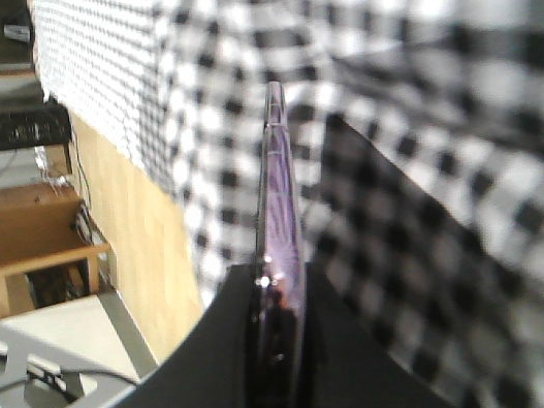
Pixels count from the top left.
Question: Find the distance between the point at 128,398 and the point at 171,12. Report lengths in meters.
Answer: 0.254 m or so.

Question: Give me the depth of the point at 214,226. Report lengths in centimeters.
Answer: 28.1 cm or so.

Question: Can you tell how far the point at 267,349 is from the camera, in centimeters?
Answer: Somewhere near 9.6 cm.

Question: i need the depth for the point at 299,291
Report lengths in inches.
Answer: Roughly 4.0 in from the viewpoint.

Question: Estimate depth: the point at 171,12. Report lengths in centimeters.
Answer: About 28.2 cm from the camera.

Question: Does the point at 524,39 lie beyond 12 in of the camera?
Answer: no

